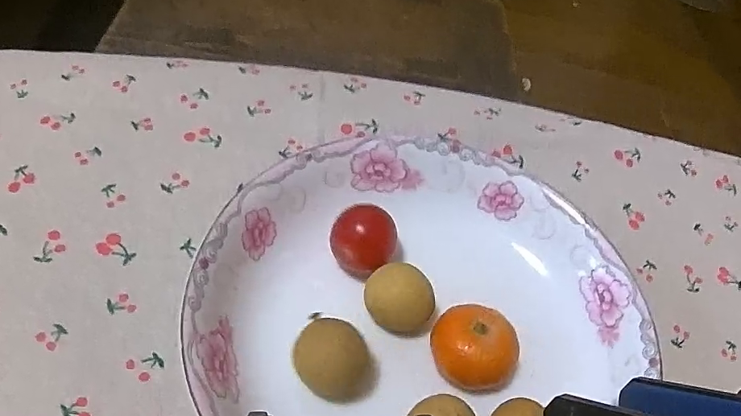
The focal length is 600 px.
What's the minimum gripper opening that fits around the orange @ [473, 340]?
34mm.
What's the grasp width for the tan round fruit @ [397, 289]?
28mm.
How far off is the white flowered plate @ [496, 238] from whoever took this picture?
270mm.
Judging by the image, how wide do you think the red tomato @ [362, 238] is?
28mm.
The orange @ [473, 340] to the white flowered plate @ [496, 238], how far?
69mm.
Depth to the orange @ [473, 340], please.
220mm.
